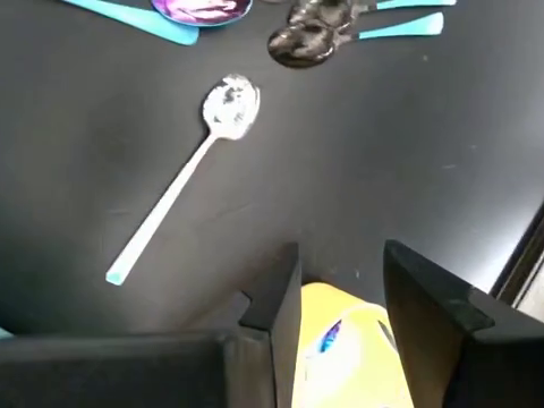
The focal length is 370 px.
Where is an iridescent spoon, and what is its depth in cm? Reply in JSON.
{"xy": [303, 43], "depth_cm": 28.9}
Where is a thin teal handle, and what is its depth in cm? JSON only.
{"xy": [147, 20], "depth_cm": 24.5}
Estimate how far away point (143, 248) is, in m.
0.27
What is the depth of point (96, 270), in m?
0.26
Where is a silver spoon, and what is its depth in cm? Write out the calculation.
Position in the image: (230, 108)
Opposite edges: (113, 284), (249, 81)
Apparent span = √((249 - 113)² + (284 - 81)²) = 244 px
Real span ≈ 18.1 cm
Depth = focal length × real span / apparent span = 370 × 18.1 / 244 = 27.4 cm
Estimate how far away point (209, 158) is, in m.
0.28
